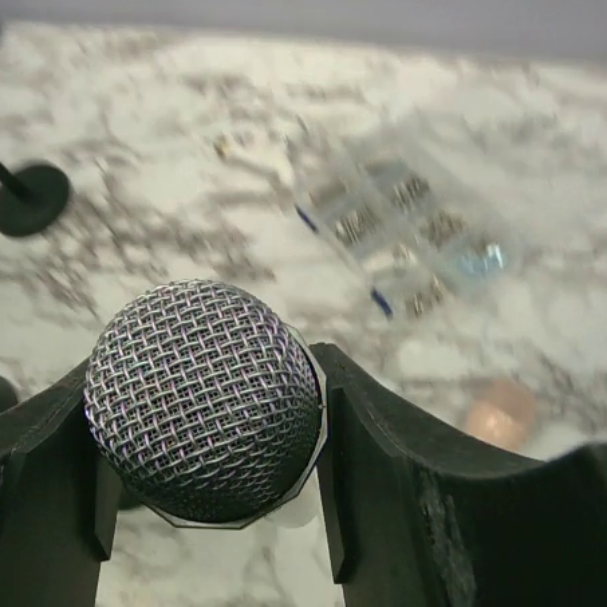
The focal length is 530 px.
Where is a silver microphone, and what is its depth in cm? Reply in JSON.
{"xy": [205, 399], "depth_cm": 8.7}
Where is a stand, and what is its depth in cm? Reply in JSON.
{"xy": [32, 197], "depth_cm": 65.3}
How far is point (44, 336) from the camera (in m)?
0.59
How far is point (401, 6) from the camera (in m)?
0.60
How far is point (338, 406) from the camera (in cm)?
11.0
